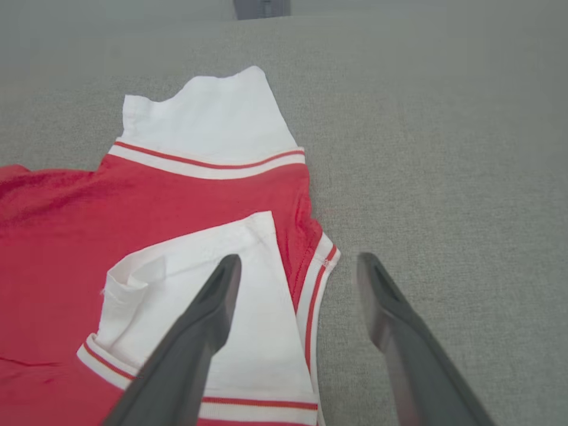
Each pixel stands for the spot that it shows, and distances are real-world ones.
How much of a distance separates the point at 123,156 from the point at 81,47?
0.717 feet

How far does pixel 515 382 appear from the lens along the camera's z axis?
6.51 inches

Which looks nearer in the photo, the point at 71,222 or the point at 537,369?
the point at 537,369

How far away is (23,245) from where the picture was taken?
222 mm

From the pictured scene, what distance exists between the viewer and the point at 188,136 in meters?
0.254

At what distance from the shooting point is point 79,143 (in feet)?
0.886

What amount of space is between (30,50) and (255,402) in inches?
18.97

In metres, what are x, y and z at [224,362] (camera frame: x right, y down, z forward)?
(-0.036, 0.090, 0.169)

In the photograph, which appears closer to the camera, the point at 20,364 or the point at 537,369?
the point at 537,369

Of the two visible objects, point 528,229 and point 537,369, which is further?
point 528,229

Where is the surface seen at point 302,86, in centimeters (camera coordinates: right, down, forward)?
(1.7, -11.6, 27.8)

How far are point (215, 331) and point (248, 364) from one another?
10.9 cm

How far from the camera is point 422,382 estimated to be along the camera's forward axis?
5.9 centimetres

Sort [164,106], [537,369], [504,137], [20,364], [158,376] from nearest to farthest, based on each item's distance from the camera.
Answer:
[158,376] → [537,369] → [20,364] → [504,137] → [164,106]

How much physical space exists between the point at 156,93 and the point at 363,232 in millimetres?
235

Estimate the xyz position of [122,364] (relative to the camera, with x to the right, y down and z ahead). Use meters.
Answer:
(-0.100, 0.093, 0.175)

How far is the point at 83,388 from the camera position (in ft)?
0.578

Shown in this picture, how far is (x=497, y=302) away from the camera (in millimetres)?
184

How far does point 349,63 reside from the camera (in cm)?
29.0

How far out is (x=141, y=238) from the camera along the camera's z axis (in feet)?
0.709

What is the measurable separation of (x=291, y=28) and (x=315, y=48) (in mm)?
48

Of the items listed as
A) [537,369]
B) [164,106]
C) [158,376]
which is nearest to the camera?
[158,376]

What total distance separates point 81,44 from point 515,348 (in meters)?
0.522
